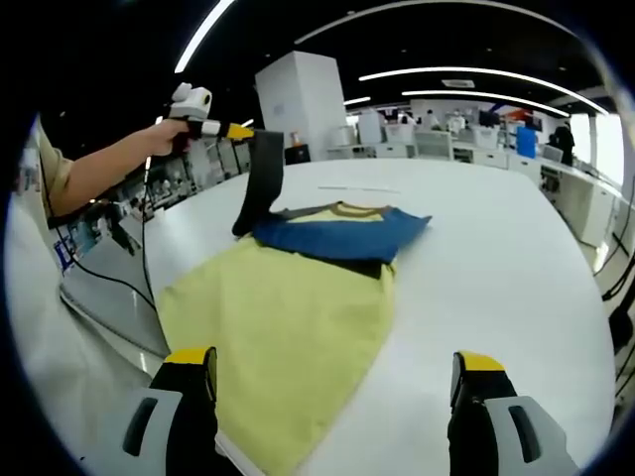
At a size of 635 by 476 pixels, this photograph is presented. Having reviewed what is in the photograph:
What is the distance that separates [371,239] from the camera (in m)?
0.288

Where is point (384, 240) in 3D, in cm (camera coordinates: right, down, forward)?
(7.6, -1.7, 27.9)

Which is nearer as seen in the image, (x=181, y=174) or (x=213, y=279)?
(x=213, y=279)

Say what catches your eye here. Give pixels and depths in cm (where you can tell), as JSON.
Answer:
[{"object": "white table", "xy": [496, 258], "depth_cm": 20.5}, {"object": "cable", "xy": [130, 286]}, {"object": "brown collar", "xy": [347, 209], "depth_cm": 43.2}, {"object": "blue sleeve", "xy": [342, 236], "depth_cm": 31.2}]

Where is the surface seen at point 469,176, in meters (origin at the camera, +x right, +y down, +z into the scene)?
(0.480, -0.262, 0.564)

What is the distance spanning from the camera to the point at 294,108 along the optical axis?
9.036 feet

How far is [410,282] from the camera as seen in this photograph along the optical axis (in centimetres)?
21.5

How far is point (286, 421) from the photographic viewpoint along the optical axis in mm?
113

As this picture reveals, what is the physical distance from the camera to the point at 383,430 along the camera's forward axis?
0.324 ft

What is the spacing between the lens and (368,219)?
1.209ft

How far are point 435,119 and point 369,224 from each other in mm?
5936

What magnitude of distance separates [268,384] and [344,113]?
4.038m

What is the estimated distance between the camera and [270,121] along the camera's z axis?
3.148m

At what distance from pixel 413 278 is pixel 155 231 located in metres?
1.092

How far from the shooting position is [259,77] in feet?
9.072

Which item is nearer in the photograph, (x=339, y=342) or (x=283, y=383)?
(x=283, y=383)

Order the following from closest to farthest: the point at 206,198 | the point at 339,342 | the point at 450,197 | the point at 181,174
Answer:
the point at 339,342 < the point at 450,197 < the point at 206,198 < the point at 181,174

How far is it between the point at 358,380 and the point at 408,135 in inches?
100.46
